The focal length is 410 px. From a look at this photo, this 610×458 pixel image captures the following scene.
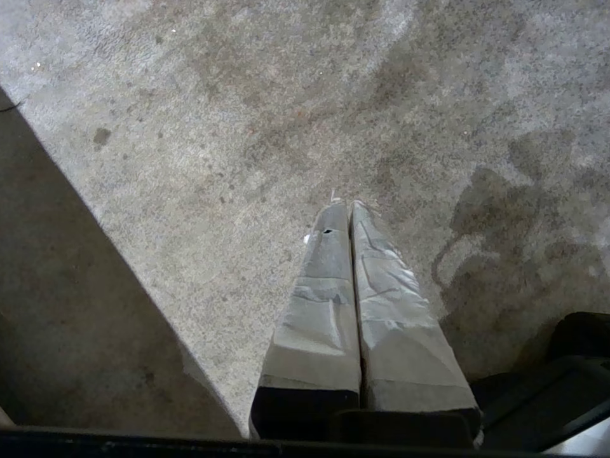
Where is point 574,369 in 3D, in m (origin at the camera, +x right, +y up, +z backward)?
(0.230, -0.120, -0.343)

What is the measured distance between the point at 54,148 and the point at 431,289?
0.520 meters

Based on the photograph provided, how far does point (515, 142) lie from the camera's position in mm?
505

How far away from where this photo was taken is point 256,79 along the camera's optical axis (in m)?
0.506

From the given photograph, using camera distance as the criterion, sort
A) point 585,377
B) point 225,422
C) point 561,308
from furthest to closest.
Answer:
point 225,422
point 561,308
point 585,377

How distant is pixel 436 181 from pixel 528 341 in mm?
249

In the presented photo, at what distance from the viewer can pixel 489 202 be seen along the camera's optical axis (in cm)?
51.6

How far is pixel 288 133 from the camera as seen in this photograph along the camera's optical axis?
0.513 metres

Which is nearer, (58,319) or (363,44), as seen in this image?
(363,44)

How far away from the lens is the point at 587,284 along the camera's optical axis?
0.525m

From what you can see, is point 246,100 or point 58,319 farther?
point 58,319

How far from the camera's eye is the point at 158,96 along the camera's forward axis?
51.3cm

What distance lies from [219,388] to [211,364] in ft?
0.120

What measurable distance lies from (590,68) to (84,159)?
0.637 m

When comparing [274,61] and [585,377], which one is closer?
[585,377]

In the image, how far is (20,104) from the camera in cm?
52.3

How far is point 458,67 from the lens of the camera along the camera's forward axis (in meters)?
0.495

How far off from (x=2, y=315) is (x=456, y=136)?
64.9 cm

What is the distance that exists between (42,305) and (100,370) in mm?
119

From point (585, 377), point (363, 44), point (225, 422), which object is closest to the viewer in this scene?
point (585, 377)

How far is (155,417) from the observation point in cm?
57.2

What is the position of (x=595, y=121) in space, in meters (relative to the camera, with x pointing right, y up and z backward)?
(0.356, 0.131, -0.497)

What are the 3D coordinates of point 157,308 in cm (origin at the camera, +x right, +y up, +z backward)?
(-19.8, -10.6, -55.1)
